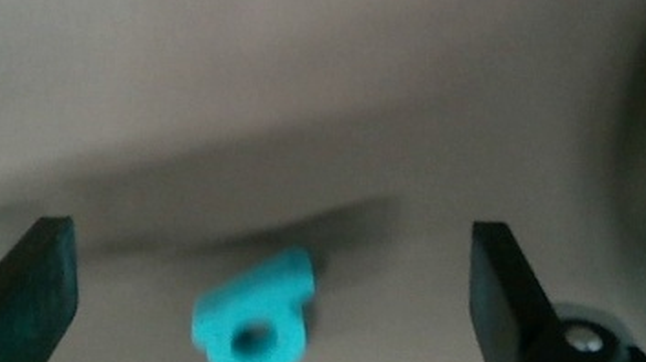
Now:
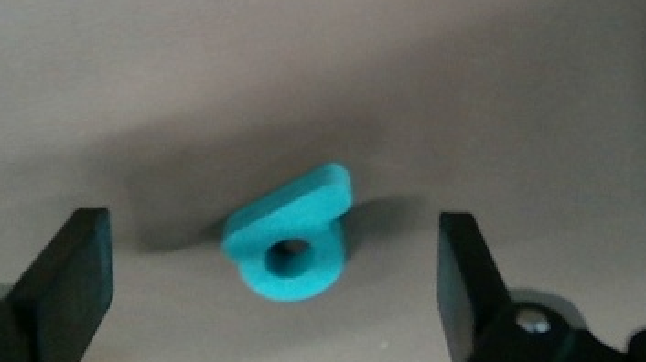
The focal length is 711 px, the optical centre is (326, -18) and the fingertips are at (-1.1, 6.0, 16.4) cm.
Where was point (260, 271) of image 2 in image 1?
[226, 354]
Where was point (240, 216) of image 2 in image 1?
[206, 298]
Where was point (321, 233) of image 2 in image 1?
[283, 315]
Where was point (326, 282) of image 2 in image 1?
out of view
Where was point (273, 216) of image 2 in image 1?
[238, 298]
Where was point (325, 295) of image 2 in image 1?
out of view
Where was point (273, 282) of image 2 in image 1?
out of view
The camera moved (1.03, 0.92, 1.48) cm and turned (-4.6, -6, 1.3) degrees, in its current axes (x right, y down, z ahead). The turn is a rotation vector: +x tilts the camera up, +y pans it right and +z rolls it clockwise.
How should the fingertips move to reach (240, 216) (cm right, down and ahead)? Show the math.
In image 1: (206, 298)
Lens distortion: small
Without the rotation = (206, 298) rotated by (4.6, 6, -1.3) degrees = (290, 230)
Shift in x = 290 - 240 = 50 px
Pixels from centre = 290 - 326 = -36 px
Depth = (focal length * move right - pixels from centre * move ahead) / shift = (711 * 1.03 - (-36) * 1.48) / 50 = (732.33 - (-53.28)) / 50 = 785.61 / 50 = 15.7 cm
Right of the camera = (x - centre x) * depth / focal length = (240 - 326) * 15.7 / 711 = -1.9 cm
Down from the camera = (y - centre y) * depth / focal length = (216 - (-18)) * 15.7 / 711 = 5.2 cm
Offset = (right, down, depth) - fingertips = (-1.9, 5.2, 15.7) - (-1.1, 6.0, 16.4) = (-0.8, -0.8, -0.7) cm
If I closed now, would that point be between the fingertips? yes
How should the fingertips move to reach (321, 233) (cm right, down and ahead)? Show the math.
In image 1: (283, 315)
Lens distortion: small
Without the rotation = (283, 315) rotated by (4.6, 6, -1.3) degrees = (364, 248)
Shift in x = 364 - 321 = 43 px
Pixels from centre = 364 - 326 = 38 px
Depth = (focal length * move right - pixels from centre * move ahead) / shift = (711 * 1.03 - 38 * 1.48) / 43 = (732.33 - 56.24) / 43 = 676.09 / 43 = 15.7 cm
Right of the camera = (x - centre x) * depth / focal length = (321 - 326) * 15.7 / 711 = -0.1 cm
Down from the camera = (y - centre y) * depth / focal length = (233 - (-18)) * 15.7 / 711 = 5.5 cm
Offset = (right, down, depth) - fingertips = (-0.1, 5.5, 15.7) - (-1.1, 6.0, 16.4) = (1.0, -0.5, -0.7) cm
If I closed now, would that point be between the fingertips? yes
